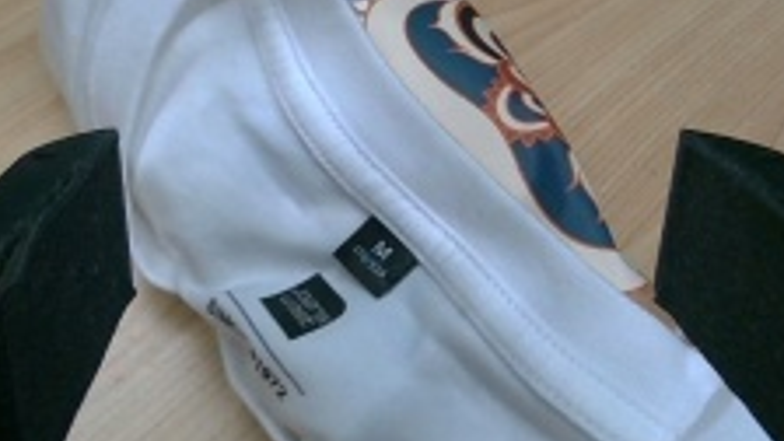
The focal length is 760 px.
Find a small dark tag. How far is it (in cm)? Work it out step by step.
Pixel: (376, 257)
Edges: (353, 234), (398, 279)
Span in the image = √((398 − 353)² + (279 − 234)²) = 64 px
Real span ≈ 1.5 cm
Distance from the camera = focal length × real span / span in the image = 760 × 1.5 / 64 = 17.8 cm
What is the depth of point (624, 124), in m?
0.267
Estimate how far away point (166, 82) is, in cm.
19.5
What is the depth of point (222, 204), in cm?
18.9
